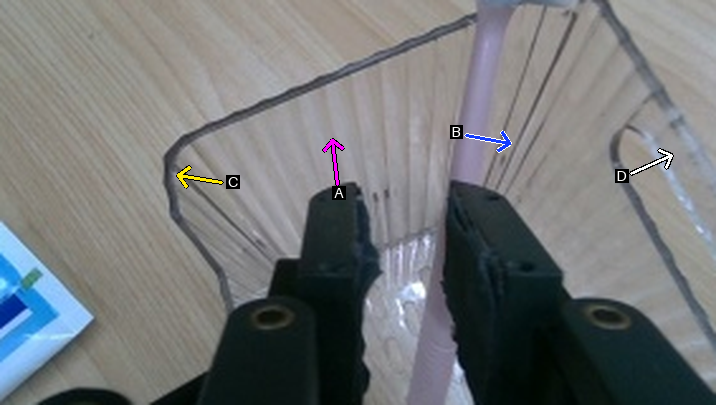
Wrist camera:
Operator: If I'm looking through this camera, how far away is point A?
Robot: About 22.4 cm.
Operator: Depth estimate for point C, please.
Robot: It's 22.3 cm away.
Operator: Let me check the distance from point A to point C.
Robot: Straight line: 6.4 cm.
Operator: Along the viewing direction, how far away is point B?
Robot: 21.8 cm or so.
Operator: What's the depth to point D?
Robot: 21.1 cm or so.
